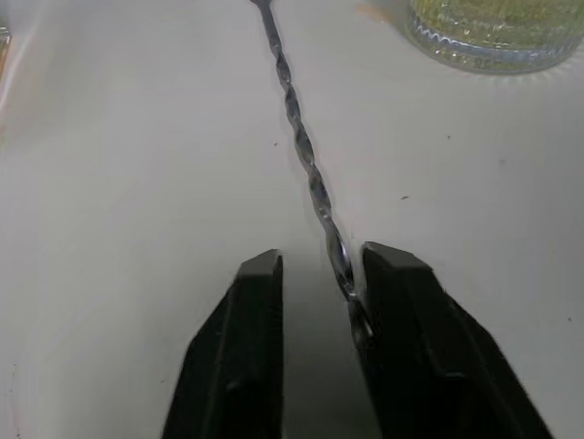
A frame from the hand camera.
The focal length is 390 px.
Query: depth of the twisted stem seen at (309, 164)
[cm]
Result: about 12.2 cm
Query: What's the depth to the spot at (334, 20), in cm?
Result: about 17.1 cm
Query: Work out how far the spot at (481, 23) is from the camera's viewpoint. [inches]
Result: about 5.4 in
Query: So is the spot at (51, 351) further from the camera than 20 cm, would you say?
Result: nope
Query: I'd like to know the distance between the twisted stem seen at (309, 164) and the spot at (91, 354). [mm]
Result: about 79 mm
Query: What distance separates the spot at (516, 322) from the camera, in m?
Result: about 0.090 m
